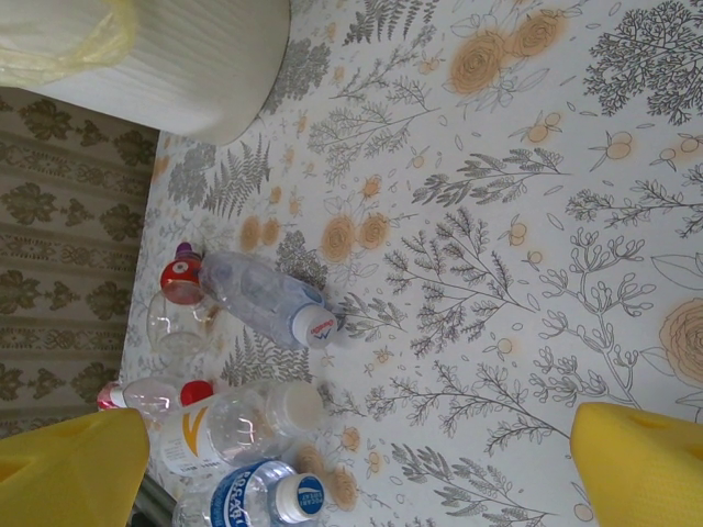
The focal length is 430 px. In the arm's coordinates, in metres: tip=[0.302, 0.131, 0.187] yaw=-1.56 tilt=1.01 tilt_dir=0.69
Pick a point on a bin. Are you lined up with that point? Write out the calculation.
Bin: pixel (176, 60)
Where the gripper would land if lowered straight down: (605, 400)
Offset right in the image ≈ -0.292 m
Offset up in the image ≈ 0.316 m
Image right, in the arm's axes = (cos(yaw), sin(yaw)) = (cos(-1.56), sin(-1.56)) = (0.011, -1.000)
Image up, in the arm's axes = (-sin(yaw), cos(yaw)) = (1.000, 0.011)
Move = offset right * image right + offset up * image up = -0.292 * (0.011, -1.000) + 0.316 * (1.000, 0.011) = (0.313, 0.295) m
New position = tip + move = (0.302, 0.131) + (0.313, 0.295) = (0.615, 0.426) m
Length of the move = sqrt(0.313^2 + 0.295^2) = 0.430 m
Lined up (within 0.02 m)? 0.430 >= 0.02, so no
